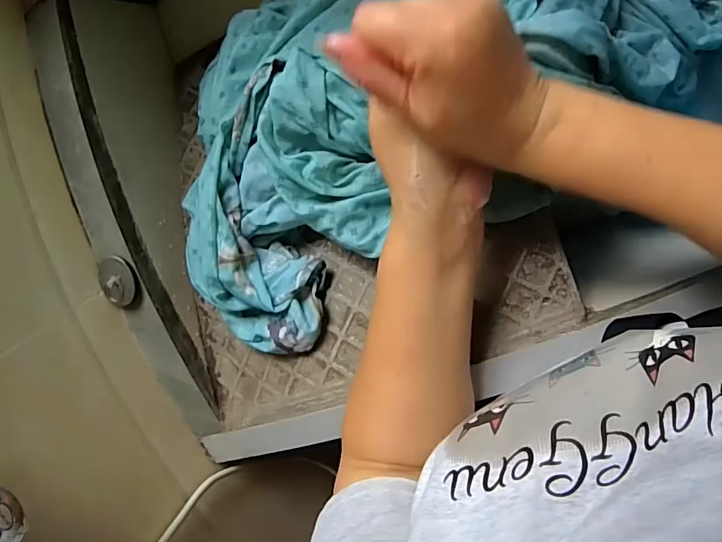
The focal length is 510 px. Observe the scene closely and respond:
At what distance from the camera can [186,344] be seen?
0.448 m

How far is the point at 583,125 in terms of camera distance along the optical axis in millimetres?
223

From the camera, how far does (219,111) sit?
1.335 ft

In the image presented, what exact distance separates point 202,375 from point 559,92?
0.381 metres

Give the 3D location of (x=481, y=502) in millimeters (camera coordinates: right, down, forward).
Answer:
(50, 107, 211)

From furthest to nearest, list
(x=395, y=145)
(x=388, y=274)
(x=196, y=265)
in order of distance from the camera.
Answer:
(x=196, y=265), (x=388, y=274), (x=395, y=145)

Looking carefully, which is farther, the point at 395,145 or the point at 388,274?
the point at 388,274

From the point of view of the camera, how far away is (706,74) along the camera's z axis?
354mm

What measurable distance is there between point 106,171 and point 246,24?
0.581ft

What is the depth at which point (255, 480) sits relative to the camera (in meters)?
0.536

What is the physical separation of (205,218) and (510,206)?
23.7cm

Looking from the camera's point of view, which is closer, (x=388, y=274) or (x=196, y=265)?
(x=388, y=274)

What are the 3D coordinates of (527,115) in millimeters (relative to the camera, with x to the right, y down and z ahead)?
(79, -75, 227)

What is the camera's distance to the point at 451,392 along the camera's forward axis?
1.037ft

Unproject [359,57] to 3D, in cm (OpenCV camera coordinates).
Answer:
(-0.4, -9.5, 21.5)

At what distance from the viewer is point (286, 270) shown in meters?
0.409

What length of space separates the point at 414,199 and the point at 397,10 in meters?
0.101

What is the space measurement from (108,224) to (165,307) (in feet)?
0.291

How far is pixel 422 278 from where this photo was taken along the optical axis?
290 millimetres

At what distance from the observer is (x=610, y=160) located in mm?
219

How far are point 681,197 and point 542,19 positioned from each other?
135 mm

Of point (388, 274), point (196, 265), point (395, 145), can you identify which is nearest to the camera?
point (395, 145)

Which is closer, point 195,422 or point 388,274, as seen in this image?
point 388,274
